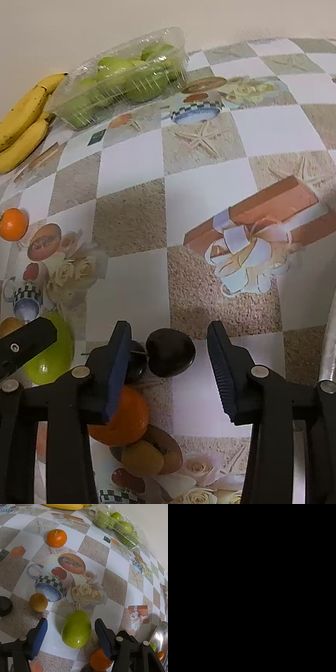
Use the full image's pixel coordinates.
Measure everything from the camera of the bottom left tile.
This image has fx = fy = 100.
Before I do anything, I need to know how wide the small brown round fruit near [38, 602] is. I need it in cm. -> Roughly 2.6 cm
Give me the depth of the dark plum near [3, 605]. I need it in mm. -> Roughly 104 mm
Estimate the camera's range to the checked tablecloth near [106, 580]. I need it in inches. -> Roughly 7.0 in
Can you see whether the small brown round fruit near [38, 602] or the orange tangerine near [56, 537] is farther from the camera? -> The orange tangerine
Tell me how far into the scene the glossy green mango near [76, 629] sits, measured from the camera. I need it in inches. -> Roughly 4.4 in
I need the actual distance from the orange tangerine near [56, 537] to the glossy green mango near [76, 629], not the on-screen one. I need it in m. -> Roughly 0.144 m
